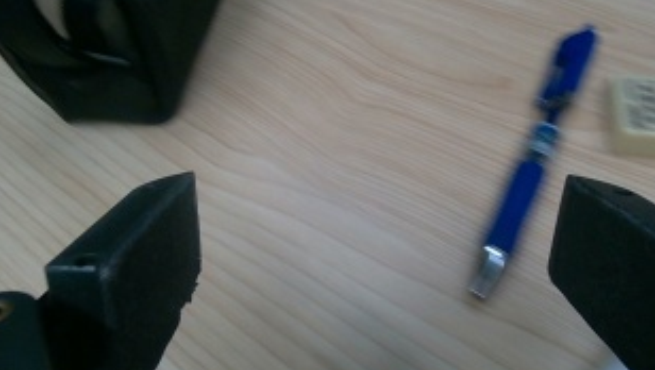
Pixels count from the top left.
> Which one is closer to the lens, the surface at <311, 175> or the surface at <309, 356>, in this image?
surface at <309, 356>
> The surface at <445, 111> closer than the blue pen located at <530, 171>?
No
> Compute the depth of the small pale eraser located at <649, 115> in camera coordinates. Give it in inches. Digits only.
6.7
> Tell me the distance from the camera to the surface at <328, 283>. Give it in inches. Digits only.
6.0
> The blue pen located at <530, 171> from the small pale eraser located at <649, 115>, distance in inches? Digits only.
2.1
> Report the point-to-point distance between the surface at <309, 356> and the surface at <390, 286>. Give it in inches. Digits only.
1.3
